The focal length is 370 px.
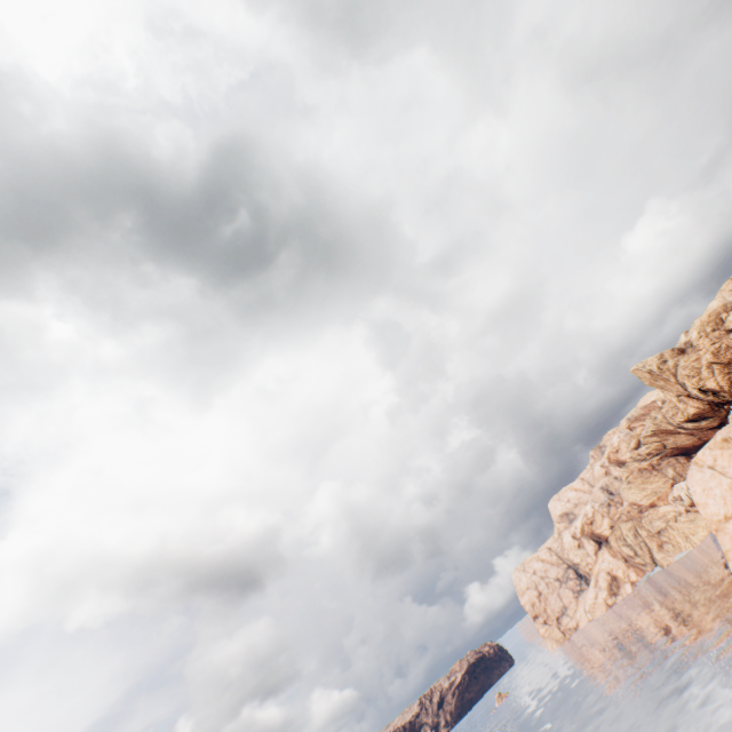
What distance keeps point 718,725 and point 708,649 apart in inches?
805

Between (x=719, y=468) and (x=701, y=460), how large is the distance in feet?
7.35

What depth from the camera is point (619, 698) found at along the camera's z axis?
64125 millimetres

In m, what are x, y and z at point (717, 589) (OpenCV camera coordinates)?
(69.43, 44.14, 72.25)

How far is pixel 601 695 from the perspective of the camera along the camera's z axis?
232 feet

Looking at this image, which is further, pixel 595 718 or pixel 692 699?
pixel 595 718

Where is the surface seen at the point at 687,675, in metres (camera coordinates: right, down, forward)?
(47.45, 45.59, 53.94)

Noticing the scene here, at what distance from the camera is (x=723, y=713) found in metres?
41.8

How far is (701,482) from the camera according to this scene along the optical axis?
41.7 meters

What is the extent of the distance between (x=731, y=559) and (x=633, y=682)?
4637cm

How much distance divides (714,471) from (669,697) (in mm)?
38414

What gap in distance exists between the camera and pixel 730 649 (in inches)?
2030

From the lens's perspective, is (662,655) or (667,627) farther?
(667,627)

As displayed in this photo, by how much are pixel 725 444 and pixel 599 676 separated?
240 ft

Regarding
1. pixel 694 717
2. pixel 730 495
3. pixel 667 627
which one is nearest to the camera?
pixel 730 495

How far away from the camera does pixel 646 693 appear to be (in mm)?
58375

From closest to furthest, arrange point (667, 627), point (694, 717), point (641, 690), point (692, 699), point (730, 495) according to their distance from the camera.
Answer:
1. point (730, 495)
2. point (694, 717)
3. point (692, 699)
4. point (641, 690)
5. point (667, 627)

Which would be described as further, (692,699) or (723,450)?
(692,699)

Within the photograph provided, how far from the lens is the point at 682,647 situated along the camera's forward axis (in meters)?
62.6

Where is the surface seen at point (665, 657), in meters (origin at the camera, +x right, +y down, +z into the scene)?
(52.71, 51.30, 64.50)

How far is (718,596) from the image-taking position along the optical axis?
69.2 metres

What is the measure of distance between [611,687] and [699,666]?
79.9 feet

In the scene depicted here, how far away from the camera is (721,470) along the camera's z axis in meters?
39.6
